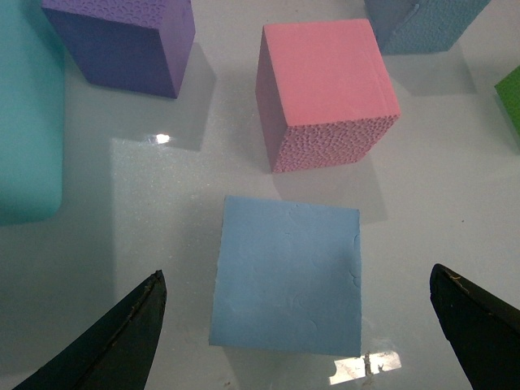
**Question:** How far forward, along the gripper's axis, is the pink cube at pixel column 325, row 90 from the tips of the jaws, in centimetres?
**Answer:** In the pointing direction, the distance still to close between the jaws and the pink cube at pixel column 325, row 90 is 8.4 centimetres.

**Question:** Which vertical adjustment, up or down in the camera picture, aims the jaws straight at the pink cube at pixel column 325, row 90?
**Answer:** Pointing the TCP at the pink cube at pixel column 325, row 90 means moving it in the image up.

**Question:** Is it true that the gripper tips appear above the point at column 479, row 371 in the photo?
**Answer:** Yes.

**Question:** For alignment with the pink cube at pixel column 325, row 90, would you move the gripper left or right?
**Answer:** Relative to the end effector, the pink cube at pixel column 325, row 90 falls on the right.

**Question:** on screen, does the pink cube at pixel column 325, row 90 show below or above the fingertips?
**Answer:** In the picture, the pink cube at pixel column 325, row 90 is above the fingertips.

